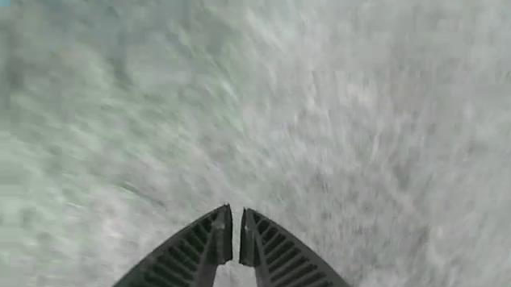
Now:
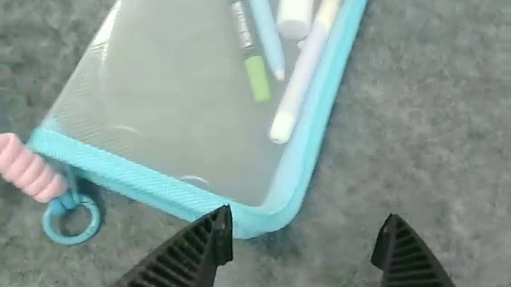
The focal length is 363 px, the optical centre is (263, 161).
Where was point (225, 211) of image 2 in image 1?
on the gripper
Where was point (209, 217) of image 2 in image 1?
on the gripper
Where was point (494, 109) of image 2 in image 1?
[502, 119]
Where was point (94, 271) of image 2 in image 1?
out of view
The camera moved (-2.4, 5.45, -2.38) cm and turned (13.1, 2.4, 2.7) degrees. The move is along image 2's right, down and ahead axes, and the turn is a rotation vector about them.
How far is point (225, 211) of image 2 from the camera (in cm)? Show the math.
Match in image 1: it moves with the camera, so can't triangulate
Estimated depth ≈ 12.4 cm
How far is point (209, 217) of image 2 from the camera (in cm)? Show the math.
Match in image 1: it moves with the camera, so can't triangulate
Estimated depth ≈ 11.8 cm
